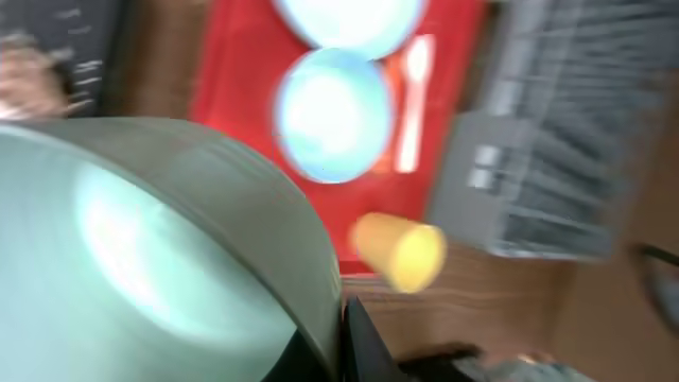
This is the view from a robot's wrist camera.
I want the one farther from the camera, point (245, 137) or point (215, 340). Out of point (245, 137) and point (215, 340), the one further from the camera is point (245, 137).
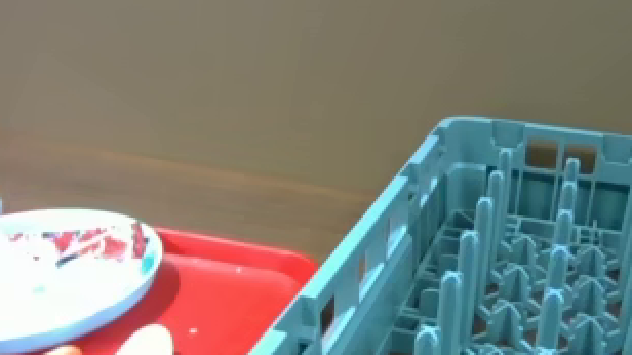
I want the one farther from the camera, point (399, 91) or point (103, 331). Out of point (399, 91) and point (103, 331), the one further from the camera is point (399, 91).
